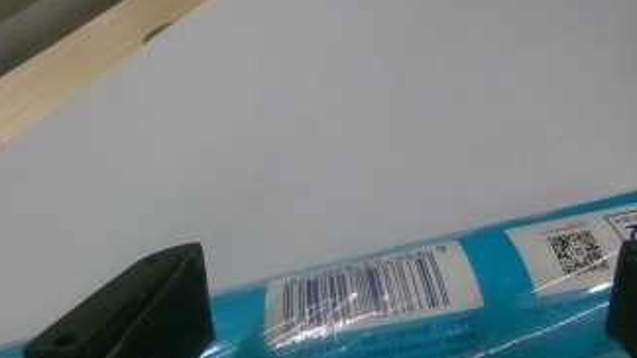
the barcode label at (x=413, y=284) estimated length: 6.1 cm
